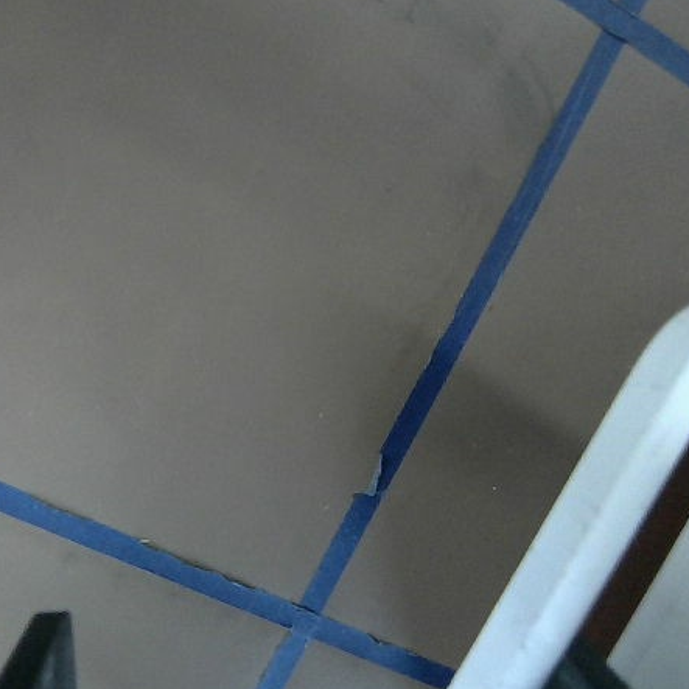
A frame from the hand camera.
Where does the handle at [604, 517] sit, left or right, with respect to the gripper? Right, judging by the image.
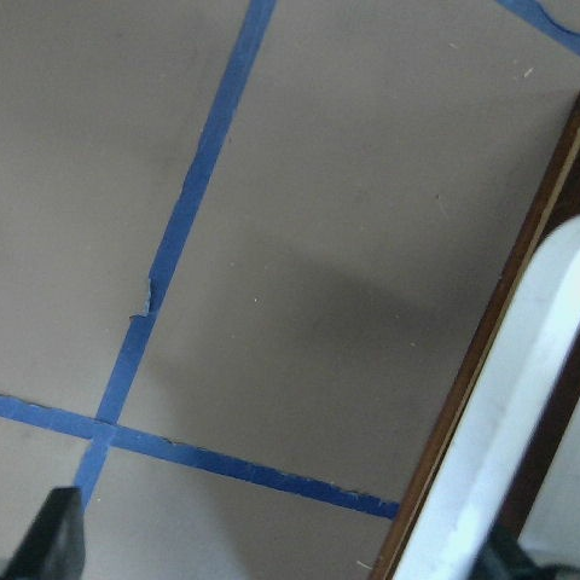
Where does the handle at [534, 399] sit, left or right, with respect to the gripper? Right, judging by the image.
